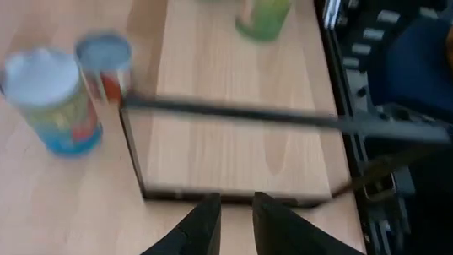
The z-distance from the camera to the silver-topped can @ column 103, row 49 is 0.32 meters.
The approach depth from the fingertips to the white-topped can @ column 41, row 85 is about 0.15 meters.
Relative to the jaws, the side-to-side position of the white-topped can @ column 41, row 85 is 0.16 meters left.
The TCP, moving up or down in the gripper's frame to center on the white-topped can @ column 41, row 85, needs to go 0.03 meters up.
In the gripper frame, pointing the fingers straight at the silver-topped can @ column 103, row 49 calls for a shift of 0.14 meters left and 0.06 meters up.
